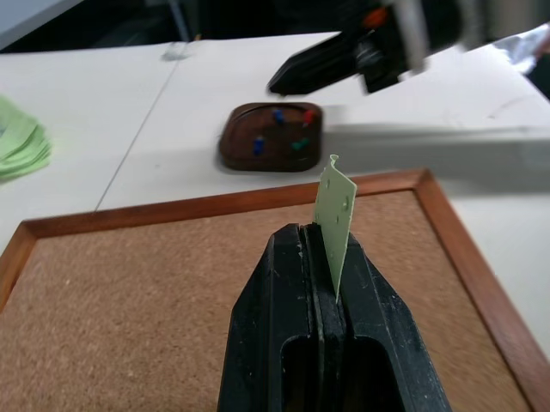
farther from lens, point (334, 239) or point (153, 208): point (153, 208)
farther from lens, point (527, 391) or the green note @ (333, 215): point (527, 391)
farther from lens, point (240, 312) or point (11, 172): point (11, 172)
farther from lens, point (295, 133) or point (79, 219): point (295, 133)
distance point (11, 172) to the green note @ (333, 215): 0.359 m
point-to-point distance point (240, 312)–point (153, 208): 0.206 m
